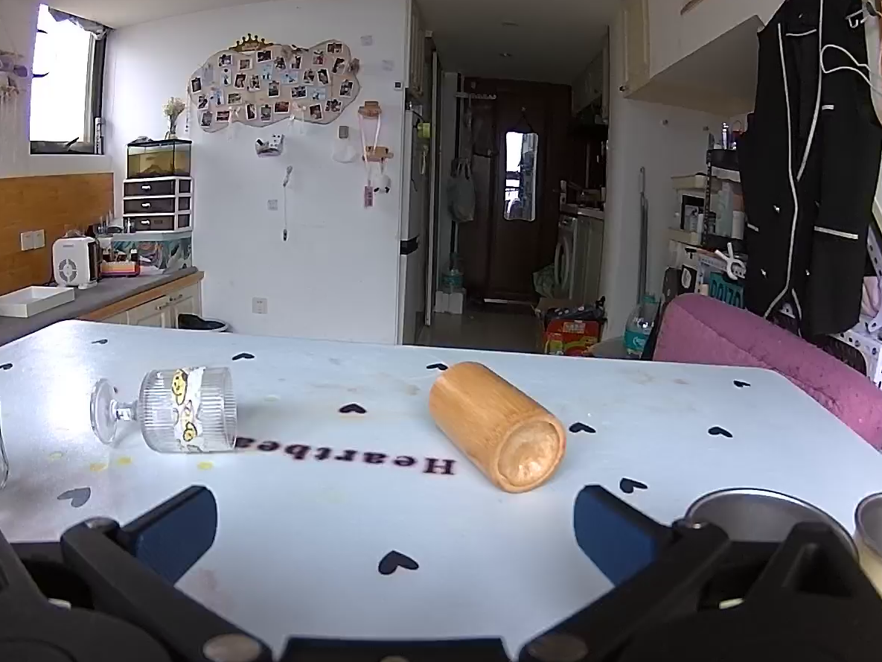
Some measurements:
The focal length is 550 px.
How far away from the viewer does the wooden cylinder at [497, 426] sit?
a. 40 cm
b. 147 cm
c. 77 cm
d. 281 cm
a. 40 cm

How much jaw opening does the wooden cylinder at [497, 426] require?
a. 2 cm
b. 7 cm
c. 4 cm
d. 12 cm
b. 7 cm

